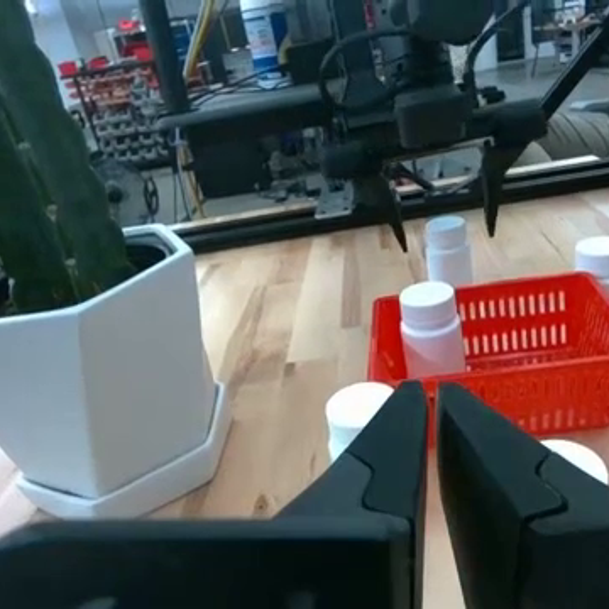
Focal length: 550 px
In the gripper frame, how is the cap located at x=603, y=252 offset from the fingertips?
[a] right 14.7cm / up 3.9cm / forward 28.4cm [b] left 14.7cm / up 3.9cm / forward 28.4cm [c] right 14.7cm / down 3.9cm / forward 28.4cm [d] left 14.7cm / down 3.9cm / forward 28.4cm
c
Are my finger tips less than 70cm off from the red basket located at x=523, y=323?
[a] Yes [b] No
a
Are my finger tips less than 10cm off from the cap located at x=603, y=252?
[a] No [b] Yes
a
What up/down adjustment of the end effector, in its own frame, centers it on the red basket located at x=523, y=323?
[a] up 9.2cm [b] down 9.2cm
b
